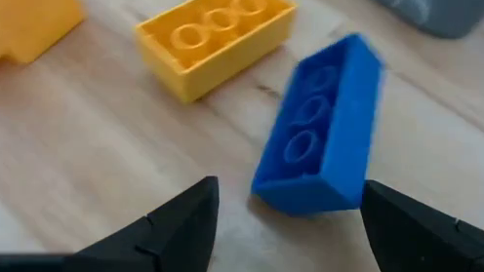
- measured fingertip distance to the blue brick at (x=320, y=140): 21mm
